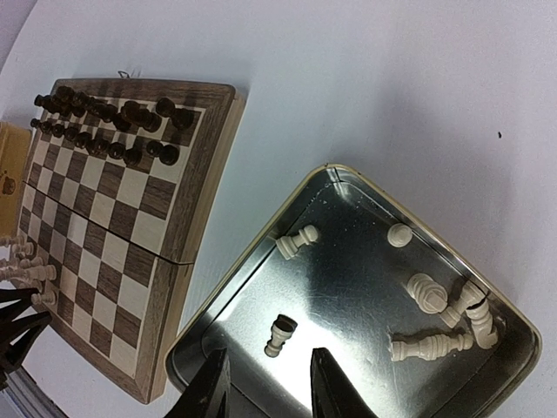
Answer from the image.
| sensor-to-point 513,236 distance | 170 mm |
| point 445,358 camera range | 172 mm |
| nearest to cam (point 430,350|point 440,189) | point 430,350 |
| point-to-point distance point 30,107–point 430,350 | 597 mm |
| greater camera distance (point 136,176, point 382,263) | point 136,176 |
